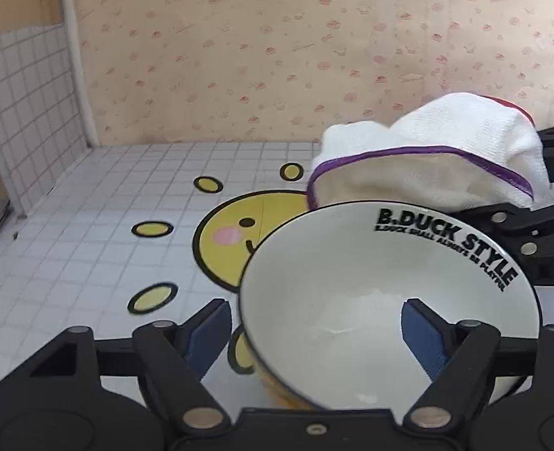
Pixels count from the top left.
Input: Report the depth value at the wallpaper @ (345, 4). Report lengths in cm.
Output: Around 30.5 cm.
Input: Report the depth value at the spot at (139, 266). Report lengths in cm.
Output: Around 24.7 cm.
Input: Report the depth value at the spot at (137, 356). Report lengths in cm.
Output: Around 8.3 cm.
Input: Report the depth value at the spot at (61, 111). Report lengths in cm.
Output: Around 34.6 cm.
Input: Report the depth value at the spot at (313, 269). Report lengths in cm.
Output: Around 15.9 cm.
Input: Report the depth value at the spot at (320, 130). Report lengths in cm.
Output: Around 38.9 cm.
